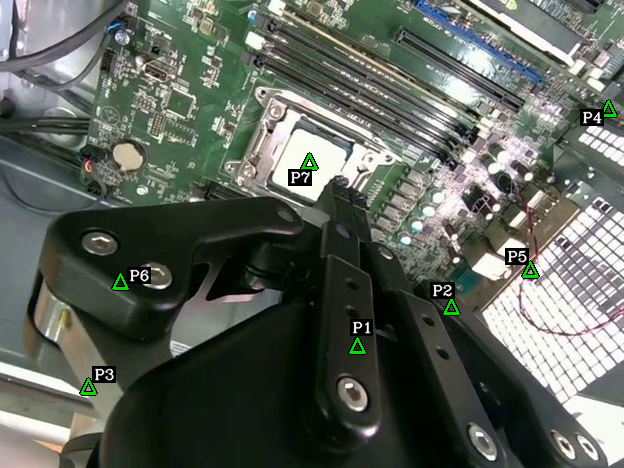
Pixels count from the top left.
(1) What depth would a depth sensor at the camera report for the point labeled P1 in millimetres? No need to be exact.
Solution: ~73 mm.
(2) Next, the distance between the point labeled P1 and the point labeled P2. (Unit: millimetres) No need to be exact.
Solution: ~51 mm.
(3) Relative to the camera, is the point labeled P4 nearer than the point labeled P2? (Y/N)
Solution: N.
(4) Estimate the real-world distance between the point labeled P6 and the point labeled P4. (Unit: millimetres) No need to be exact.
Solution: ~250 mm.
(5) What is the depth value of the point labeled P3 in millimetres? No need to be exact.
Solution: ~72 mm.
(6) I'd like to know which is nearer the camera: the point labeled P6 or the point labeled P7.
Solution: The point labeled P6.
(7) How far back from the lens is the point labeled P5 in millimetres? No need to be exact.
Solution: ~262 mm.
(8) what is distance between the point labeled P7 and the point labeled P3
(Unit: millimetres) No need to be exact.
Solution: ~207 mm.
